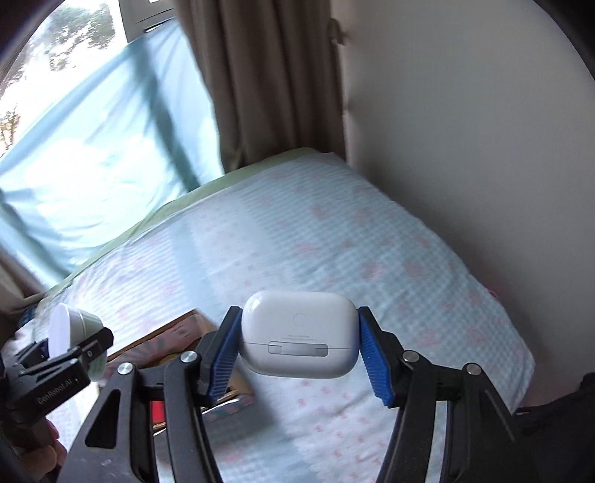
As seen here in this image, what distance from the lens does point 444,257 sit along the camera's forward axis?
0.467 metres

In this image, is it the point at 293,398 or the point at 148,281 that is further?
the point at 148,281

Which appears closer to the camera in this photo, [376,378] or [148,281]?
[376,378]

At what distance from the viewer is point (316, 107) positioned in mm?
740

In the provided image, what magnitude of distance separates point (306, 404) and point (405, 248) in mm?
397

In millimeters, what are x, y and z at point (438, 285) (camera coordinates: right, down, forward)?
(308, 68, 430)

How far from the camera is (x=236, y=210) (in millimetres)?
627

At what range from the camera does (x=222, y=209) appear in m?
0.635

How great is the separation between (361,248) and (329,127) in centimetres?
54.1

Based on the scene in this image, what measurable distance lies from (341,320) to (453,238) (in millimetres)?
689

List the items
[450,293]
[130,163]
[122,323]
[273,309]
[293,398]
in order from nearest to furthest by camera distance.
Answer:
[273,309]
[293,398]
[450,293]
[122,323]
[130,163]

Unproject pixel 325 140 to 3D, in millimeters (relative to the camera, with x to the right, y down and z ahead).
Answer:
(109, -460, 834)

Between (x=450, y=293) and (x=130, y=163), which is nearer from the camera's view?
(x=450, y=293)

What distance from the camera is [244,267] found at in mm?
518

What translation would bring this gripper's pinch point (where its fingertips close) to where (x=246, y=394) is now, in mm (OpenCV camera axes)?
(-87, 195, 193)

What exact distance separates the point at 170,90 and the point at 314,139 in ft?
2.040

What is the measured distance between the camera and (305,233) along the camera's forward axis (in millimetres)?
552

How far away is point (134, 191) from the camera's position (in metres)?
0.810

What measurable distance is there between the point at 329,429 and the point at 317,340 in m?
0.343

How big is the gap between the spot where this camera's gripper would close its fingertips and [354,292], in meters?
0.346

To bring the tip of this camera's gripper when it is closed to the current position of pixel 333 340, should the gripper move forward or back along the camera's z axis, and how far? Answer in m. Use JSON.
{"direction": "back", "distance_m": 0.033}

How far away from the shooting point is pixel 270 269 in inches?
20.07

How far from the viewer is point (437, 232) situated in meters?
0.653

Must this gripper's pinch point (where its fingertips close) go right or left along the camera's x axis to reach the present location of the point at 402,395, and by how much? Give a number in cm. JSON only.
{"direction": "right", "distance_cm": 3.3}

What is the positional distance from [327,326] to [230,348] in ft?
0.144

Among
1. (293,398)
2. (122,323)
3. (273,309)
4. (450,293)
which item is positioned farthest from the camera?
(122,323)

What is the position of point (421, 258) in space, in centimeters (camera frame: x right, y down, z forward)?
(28.5, 0.9, 47.3)
